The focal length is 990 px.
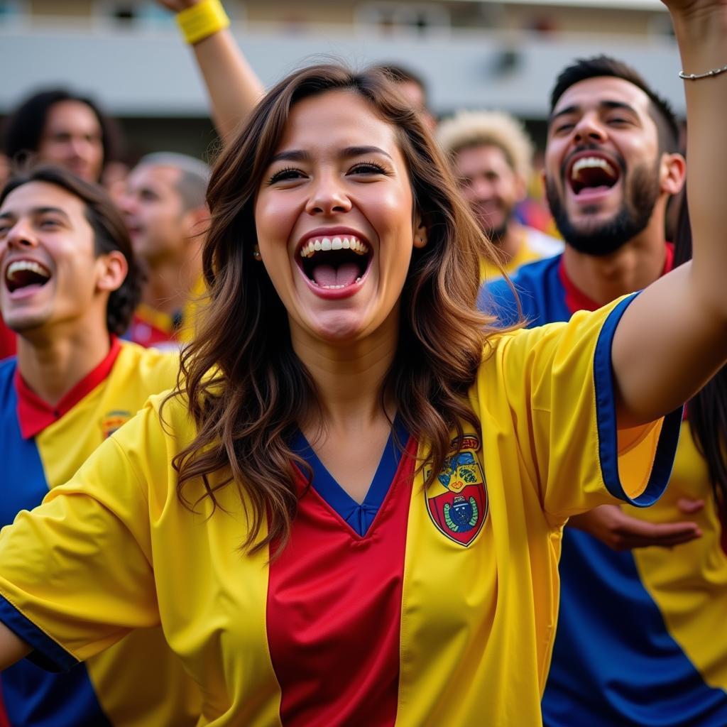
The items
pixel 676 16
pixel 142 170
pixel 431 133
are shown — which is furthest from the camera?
pixel 142 170

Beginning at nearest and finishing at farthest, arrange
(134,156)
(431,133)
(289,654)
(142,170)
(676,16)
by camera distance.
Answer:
(676,16)
(289,654)
(431,133)
(142,170)
(134,156)

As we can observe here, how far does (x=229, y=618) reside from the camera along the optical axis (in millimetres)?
2080

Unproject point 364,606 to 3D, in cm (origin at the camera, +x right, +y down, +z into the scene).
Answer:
(0, 50, 203)

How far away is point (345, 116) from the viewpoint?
7.62 feet

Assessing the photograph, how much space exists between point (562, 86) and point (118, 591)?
240cm

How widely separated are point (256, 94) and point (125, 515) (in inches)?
75.2

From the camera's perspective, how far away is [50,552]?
7.06ft

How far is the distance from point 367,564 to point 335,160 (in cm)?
91

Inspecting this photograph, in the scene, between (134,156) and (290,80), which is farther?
(134,156)

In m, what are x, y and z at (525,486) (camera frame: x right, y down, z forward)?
(0.34, 0.26, 2.11)

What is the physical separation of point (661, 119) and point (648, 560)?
1.60m

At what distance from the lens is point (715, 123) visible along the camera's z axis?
168cm

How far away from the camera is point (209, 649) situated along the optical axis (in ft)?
6.98

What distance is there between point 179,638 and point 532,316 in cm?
158

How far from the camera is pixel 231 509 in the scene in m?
2.23

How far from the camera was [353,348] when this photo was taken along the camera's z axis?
7.80 ft

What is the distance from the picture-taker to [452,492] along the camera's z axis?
7.00 feet

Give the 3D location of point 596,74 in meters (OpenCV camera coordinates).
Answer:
(0.82, -1.01, 3.47)

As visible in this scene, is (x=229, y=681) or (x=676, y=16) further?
(x=229, y=681)

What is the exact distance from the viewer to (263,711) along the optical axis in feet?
6.95

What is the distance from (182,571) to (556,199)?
1960mm

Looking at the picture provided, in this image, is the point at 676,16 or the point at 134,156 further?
the point at 134,156
